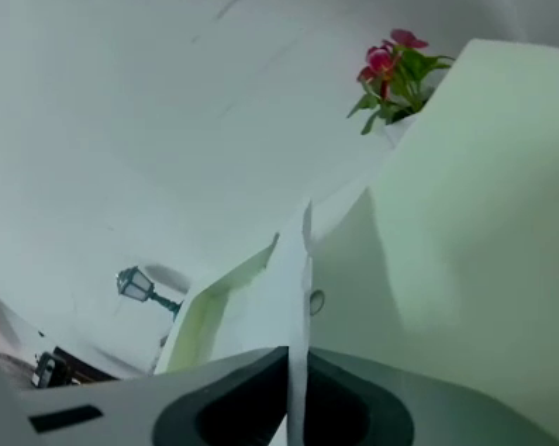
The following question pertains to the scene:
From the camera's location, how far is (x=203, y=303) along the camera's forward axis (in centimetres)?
34.0

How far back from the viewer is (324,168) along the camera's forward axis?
1.078 feet

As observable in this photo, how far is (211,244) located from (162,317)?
37.8 centimetres

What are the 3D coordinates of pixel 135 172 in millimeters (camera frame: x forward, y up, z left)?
(344, 95, 256)

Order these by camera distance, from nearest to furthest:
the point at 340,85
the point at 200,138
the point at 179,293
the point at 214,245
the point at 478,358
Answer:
the point at 478,358 < the point at 340,85 < the point at 200,138 < the point at 214,245 < the point at 179,293

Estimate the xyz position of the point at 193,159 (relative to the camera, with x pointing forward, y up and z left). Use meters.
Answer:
(0.331, 0.104, 0.138)

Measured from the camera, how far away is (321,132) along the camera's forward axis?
300mm

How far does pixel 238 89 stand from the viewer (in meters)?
0.275

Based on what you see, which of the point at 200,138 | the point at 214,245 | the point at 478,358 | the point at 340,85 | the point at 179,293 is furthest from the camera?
the point at 179,293

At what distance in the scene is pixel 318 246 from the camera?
27.6 centimetres

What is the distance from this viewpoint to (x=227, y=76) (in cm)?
26.6

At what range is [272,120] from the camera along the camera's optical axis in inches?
11.64

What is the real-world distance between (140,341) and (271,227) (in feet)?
2.622

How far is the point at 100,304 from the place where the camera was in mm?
587

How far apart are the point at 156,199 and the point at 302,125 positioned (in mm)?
285

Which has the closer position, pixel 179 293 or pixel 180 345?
pixel 180 345

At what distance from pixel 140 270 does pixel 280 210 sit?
35.4 cm

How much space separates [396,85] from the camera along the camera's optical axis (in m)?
0.197

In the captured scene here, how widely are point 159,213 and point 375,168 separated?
0.395 m

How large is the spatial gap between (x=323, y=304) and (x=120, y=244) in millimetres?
479

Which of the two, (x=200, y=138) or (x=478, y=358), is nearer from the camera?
(x=478, y=358)

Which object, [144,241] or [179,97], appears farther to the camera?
[144,241]

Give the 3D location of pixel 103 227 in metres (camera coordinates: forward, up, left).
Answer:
(0.412, 0.000, 0.400)
